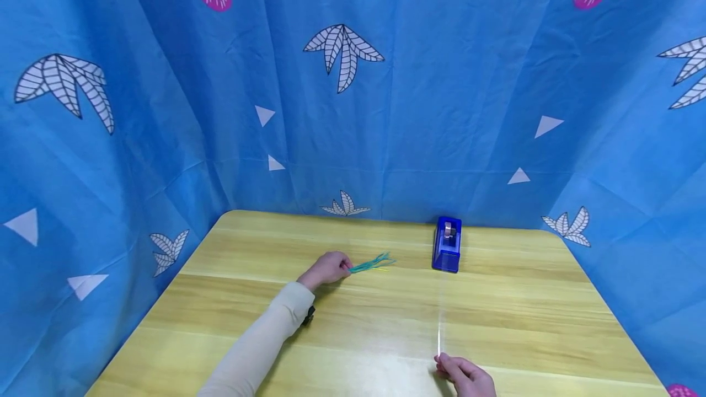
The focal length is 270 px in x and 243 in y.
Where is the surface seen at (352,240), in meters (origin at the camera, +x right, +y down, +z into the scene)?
(0.005, 0.133, 0.758)

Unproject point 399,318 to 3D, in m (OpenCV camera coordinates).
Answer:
(0.105, 0.288, 0.578)

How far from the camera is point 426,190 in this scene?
697 millimetres

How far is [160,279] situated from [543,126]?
3.118 ft

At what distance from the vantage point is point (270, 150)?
68.5 cm

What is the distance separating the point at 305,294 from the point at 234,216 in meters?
0.451

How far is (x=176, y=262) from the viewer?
0.695 meters

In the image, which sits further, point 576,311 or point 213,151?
point 213,151

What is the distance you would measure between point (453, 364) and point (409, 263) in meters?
0.268

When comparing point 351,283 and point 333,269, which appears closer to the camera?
point 333,269

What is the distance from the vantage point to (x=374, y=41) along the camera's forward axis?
1.576 feet

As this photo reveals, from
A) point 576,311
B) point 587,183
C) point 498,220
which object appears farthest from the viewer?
point 498,220

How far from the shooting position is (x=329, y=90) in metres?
0.550

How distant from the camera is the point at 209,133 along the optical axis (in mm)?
675

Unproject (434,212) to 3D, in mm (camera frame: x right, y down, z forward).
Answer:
(236, 43, 755)

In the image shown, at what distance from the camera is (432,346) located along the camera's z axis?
1.756ft

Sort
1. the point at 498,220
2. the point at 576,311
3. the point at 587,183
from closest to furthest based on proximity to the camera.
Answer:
the point at 576,311
the point at 587,183
the point at 498,220

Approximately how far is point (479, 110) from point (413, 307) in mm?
490

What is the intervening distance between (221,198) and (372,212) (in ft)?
1.527

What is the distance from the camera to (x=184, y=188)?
0.692 metres

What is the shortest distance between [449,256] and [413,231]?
15.6 centimetres

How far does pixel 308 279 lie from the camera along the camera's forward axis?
538mm

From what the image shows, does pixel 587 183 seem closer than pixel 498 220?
Yes
